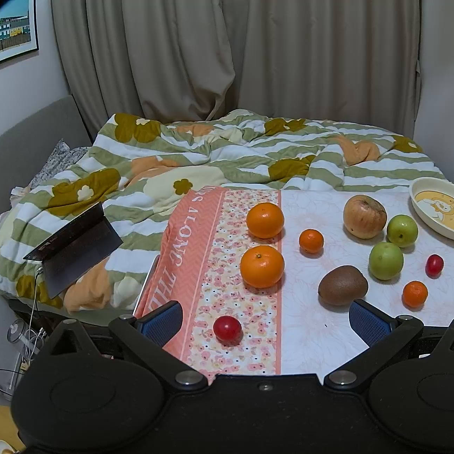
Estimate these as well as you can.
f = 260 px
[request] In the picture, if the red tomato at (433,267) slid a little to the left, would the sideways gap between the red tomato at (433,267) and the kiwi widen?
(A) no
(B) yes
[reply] A
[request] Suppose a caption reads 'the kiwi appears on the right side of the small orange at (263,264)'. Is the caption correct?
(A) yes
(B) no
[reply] A
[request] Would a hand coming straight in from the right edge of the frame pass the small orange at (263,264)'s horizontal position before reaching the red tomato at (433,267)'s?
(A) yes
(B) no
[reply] B
